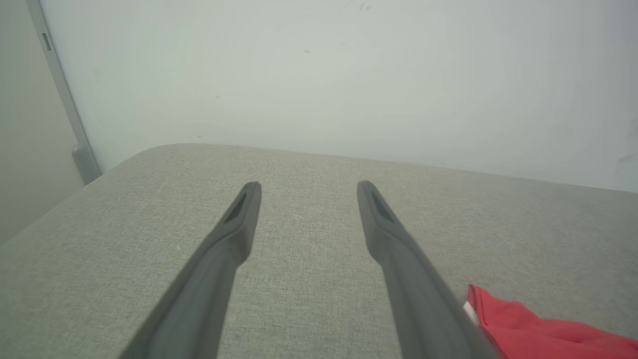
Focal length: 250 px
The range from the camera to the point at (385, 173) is 409mm.
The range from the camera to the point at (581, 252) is 272mm.
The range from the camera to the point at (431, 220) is 301mm.
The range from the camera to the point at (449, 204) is 337mm.
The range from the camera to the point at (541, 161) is 601mm.
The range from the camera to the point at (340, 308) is 198mm.
